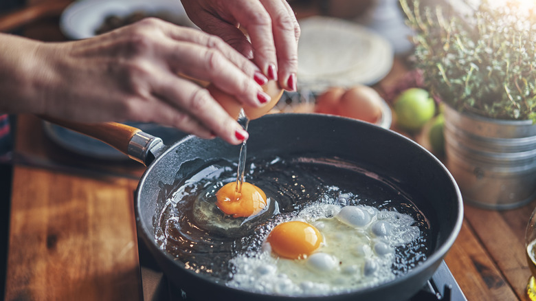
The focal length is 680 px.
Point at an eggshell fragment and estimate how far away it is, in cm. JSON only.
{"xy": [248, 110], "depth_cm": 55.1}
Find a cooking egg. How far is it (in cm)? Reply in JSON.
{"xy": [327, 258], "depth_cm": 54.2}
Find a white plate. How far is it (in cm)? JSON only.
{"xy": [340, 54], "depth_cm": 102.2}
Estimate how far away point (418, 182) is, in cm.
60.5
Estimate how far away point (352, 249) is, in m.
0.56
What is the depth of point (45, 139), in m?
0.85
